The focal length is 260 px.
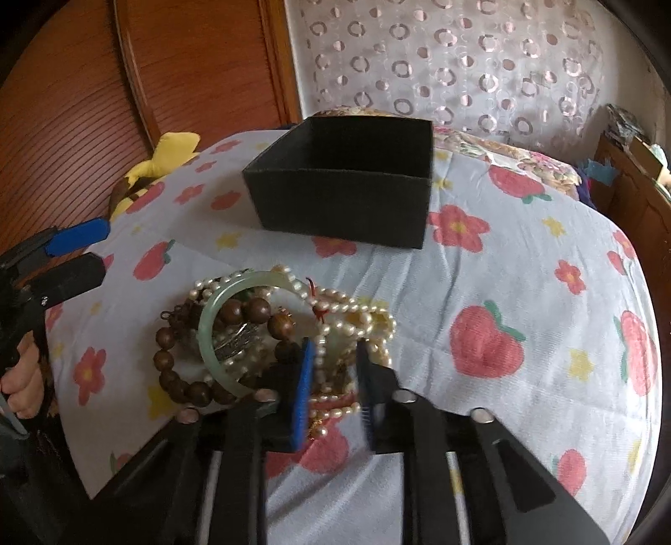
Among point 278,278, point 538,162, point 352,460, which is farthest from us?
point 538,162

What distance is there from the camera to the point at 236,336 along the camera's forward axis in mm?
130

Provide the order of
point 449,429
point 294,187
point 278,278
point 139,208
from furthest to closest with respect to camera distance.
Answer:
point 139,208, point 294,187, point 278,278, point 449,429

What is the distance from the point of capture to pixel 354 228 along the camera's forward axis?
175 millimetres

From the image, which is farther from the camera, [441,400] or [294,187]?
[294,187]

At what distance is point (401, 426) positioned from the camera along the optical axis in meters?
0.07

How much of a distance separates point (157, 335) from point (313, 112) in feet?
7.88

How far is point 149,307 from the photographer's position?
0.553 ft

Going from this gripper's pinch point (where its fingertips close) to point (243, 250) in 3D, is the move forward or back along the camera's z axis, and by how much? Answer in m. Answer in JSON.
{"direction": "forward", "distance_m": 0.064}

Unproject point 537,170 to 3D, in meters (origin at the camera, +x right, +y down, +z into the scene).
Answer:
(0.854, -0.472, 0.756)

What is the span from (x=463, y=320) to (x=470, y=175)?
184mm

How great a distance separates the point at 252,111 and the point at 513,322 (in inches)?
49.12

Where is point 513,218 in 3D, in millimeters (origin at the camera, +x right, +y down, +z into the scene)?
(162, -58, 188)

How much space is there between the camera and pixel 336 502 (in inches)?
3.37

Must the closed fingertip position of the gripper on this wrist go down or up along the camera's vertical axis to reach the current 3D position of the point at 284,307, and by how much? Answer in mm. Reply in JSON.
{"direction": "up", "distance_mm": 23}

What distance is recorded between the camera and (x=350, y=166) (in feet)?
0.82

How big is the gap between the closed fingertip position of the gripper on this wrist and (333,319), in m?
0.02

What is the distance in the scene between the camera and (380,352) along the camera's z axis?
124 millimetres

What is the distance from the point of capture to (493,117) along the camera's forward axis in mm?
1313

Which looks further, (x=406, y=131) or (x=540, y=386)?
(x=406, y=131)

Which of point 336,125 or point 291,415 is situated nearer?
point 291,415

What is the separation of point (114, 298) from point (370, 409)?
248 mm

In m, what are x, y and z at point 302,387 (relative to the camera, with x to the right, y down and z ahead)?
(-0.012, 0.038, 0.088)

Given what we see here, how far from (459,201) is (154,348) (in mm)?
274

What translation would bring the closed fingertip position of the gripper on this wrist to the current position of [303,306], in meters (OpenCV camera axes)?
(-0.018, -0.024, 0.010)

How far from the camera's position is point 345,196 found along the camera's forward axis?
155 millimetres

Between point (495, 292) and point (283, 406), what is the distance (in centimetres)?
14.3
